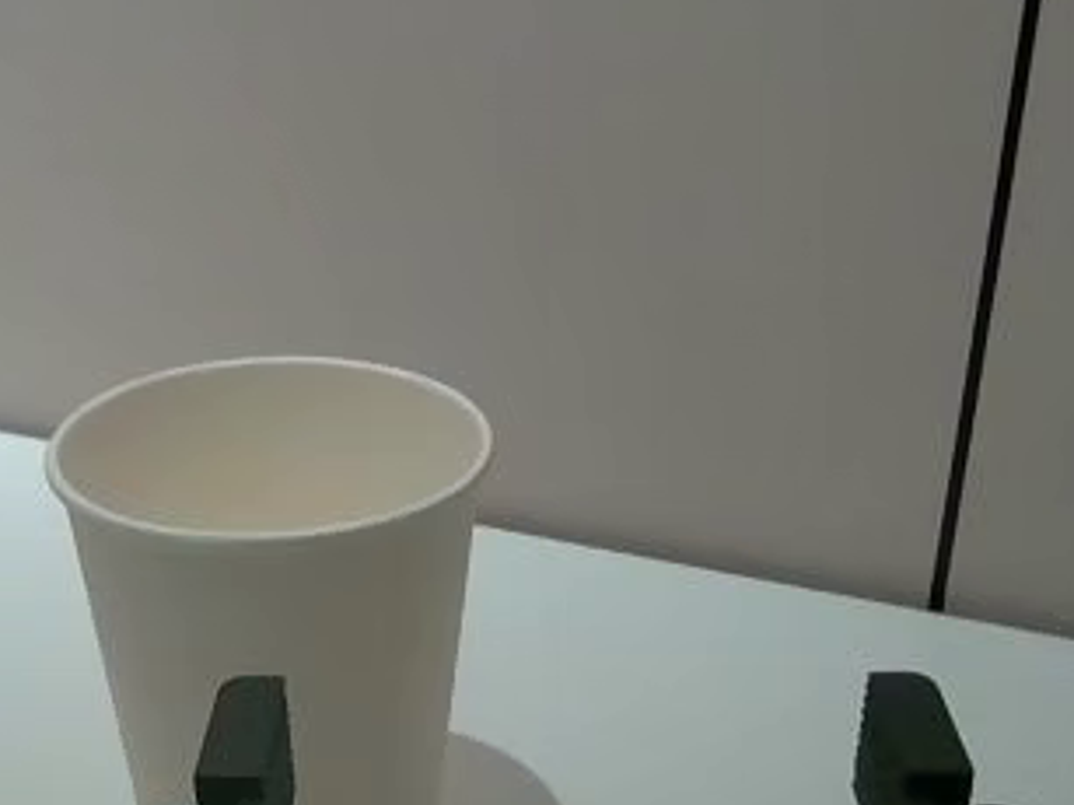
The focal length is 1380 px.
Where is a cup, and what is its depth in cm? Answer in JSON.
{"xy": [285, 572], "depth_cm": 24.3}
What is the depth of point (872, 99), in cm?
38.9
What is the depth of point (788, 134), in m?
0.401
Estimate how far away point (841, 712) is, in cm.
38.4
